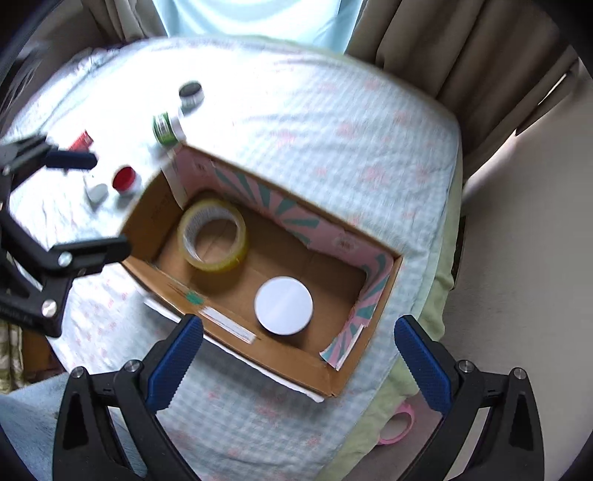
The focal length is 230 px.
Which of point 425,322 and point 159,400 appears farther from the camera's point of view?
point 425,322

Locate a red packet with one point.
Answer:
(81, 141)

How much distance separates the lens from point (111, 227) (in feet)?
1.037

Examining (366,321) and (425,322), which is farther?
(425,322)

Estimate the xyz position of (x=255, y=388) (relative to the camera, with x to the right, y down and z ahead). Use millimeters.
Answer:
(-56, 194, 272)

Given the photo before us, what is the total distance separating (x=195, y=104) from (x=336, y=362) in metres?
0.536

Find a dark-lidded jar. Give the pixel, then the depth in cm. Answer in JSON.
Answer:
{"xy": [192, 94], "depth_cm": 36.9}

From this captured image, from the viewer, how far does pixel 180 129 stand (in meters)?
0.343

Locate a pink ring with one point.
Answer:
(398,425)

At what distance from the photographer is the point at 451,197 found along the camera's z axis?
37.1 centimetres

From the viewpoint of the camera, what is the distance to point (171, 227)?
31.4 centimetres

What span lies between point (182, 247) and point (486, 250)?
63.1 cm

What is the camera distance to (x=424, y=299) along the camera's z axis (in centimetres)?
31.9

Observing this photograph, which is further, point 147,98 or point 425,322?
point 147,98

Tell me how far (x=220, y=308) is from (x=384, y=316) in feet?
0.764

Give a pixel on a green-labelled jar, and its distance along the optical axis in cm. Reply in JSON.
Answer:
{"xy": [166, 127], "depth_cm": 32.8}

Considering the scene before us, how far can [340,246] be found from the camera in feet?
0.968

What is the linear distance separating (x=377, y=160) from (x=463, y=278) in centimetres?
37.8

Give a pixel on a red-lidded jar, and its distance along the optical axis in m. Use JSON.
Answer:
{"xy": [126, 180], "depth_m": 0.321}

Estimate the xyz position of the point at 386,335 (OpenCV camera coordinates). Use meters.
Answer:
(0.133, 0.127, 0.301)

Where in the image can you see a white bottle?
(95, 192)

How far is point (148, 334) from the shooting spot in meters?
0.278

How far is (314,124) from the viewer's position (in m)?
0.391
